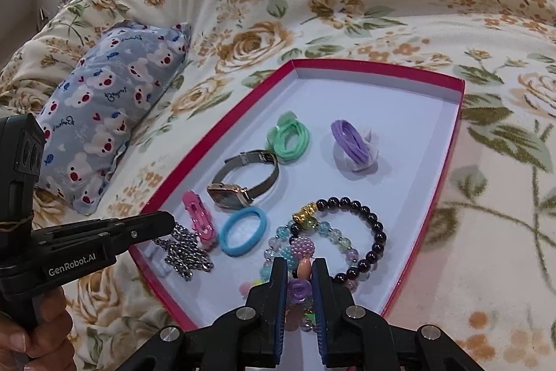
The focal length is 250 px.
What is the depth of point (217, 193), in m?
0.196
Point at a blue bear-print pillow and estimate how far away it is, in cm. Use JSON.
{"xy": [94, 97], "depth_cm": 37.9}
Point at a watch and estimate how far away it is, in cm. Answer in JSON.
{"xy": [227, 195], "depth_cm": 19.4}
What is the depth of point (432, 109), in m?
0.197
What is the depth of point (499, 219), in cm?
12.3
